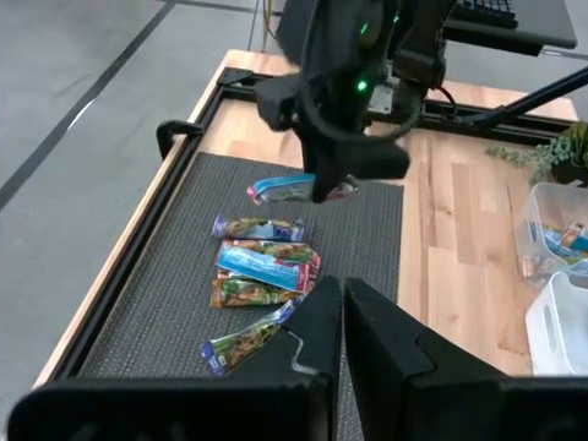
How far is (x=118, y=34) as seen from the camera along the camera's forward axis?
8.473ft

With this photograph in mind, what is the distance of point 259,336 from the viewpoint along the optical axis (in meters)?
0.474

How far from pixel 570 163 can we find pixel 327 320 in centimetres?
71.6

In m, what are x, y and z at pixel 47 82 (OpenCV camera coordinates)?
(-1.375, -0.768, 2.240)

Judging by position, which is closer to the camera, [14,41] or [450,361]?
[450,361]

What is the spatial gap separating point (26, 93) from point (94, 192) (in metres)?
0.921

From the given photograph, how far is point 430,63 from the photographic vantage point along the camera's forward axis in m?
0.650

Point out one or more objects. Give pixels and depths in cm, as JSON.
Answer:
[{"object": "loose granola bars", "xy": [260, 276], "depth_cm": 51.2}]

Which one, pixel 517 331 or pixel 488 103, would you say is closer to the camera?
pixel 517 331

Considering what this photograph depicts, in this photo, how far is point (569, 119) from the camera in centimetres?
78.4

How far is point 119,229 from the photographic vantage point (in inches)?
63.29

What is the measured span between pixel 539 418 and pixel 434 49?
2.304ft

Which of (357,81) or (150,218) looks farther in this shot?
(150,218)

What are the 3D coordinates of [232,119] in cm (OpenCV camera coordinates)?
(-11.6, -19.0, 75.1)

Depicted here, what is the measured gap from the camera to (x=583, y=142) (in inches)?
24.28

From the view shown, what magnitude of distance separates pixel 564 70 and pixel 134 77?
2612mm

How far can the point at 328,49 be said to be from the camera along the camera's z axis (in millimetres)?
289

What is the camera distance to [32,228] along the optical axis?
1612 millimetres
